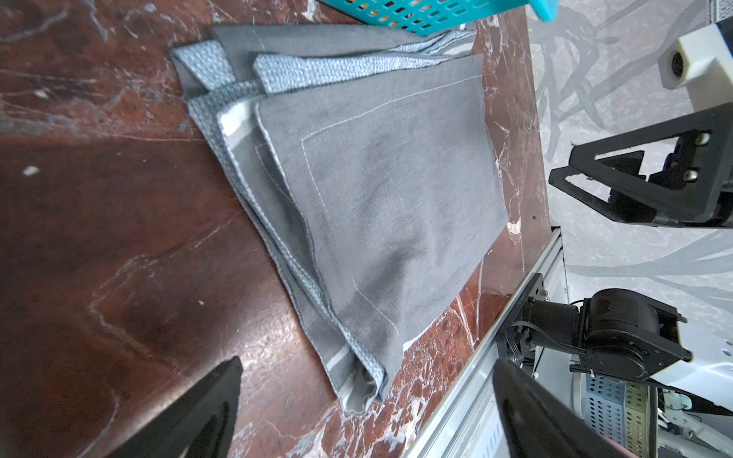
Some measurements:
<question>The basket located at (418, 16) - right of the hand or not? Return a boolean.</question>
<answer>true</answer>
<question>Homework: in the wrist camera image, how far above or below the gripper axis is the basket located at (418, 16)? Use centimetres. Positive means up.</question>
<answer>13.1</answer>
<question>Along the approach direction, how far must the gripper still advance to reach the basket located at (418, 16)? Use centimetres.</question>
<answer>16.3</answer>
